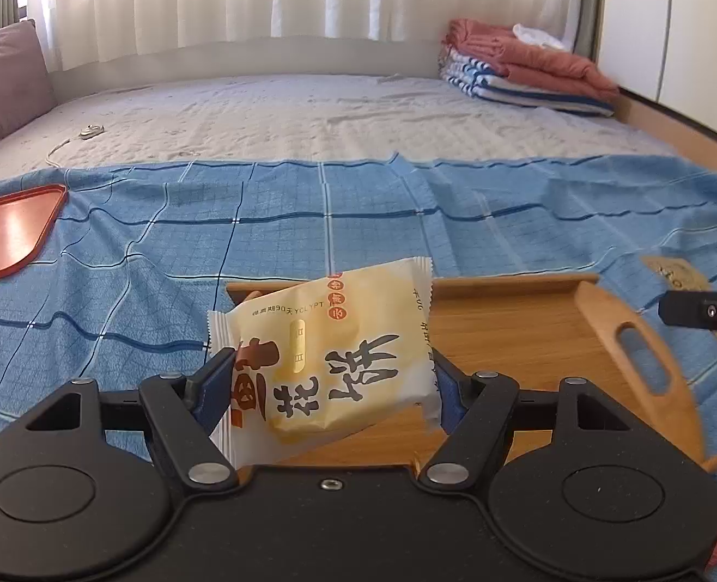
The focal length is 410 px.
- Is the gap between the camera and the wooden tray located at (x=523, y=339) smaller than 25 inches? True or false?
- True
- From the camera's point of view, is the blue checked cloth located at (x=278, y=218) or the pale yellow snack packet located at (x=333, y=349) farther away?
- The blue checked cloth
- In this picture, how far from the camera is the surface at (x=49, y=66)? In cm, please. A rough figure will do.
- 101 centimeters
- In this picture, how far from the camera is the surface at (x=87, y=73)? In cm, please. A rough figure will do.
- 109 centimeters
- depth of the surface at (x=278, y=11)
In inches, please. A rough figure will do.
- 44 inches
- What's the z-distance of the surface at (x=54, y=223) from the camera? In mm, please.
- 438 millimeters
